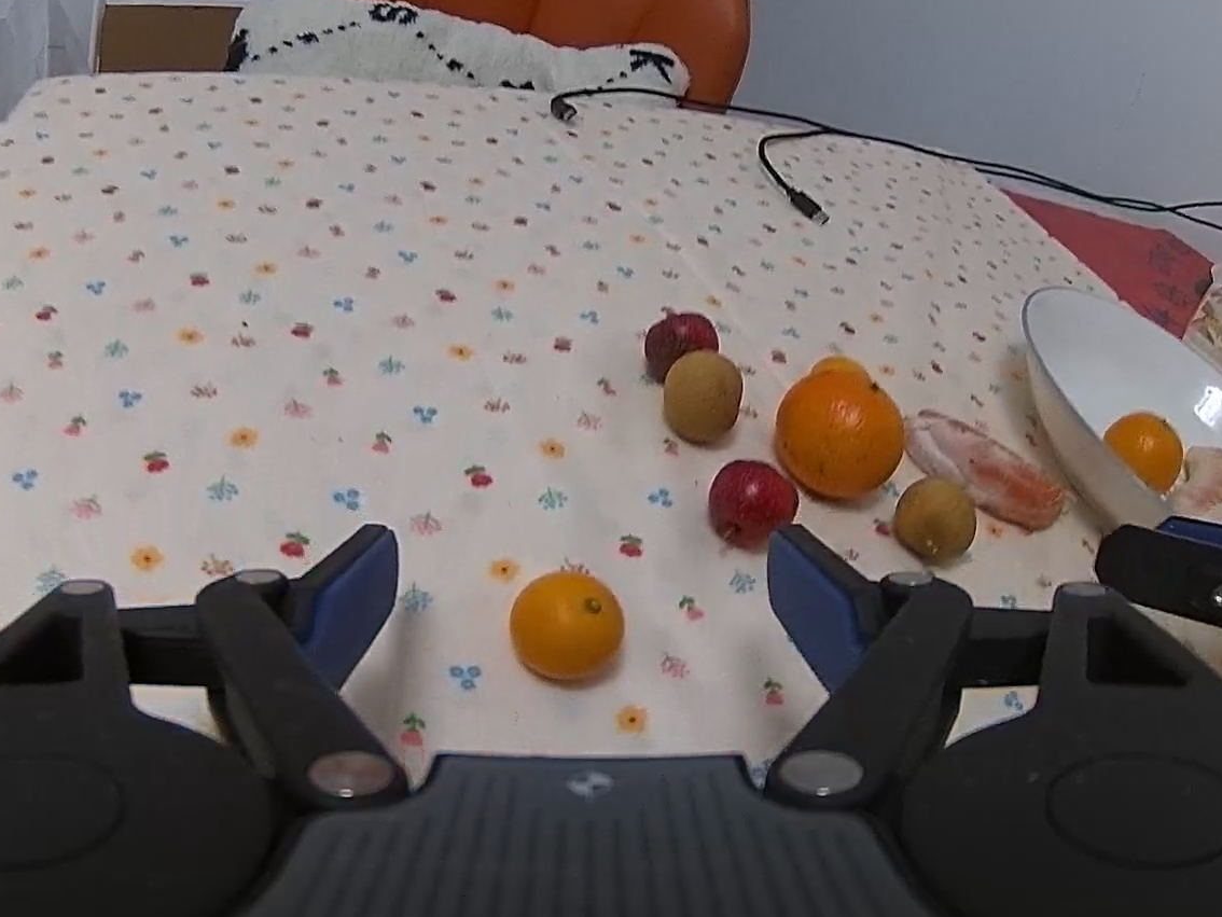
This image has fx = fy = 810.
the small orange citrus at 568,624 z-depth = 16.5 centimetres
the small orange citrus at 568,624 grip opening = 2.5 centimetres
the brown fruit at 705,385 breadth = 2.5 centimetres
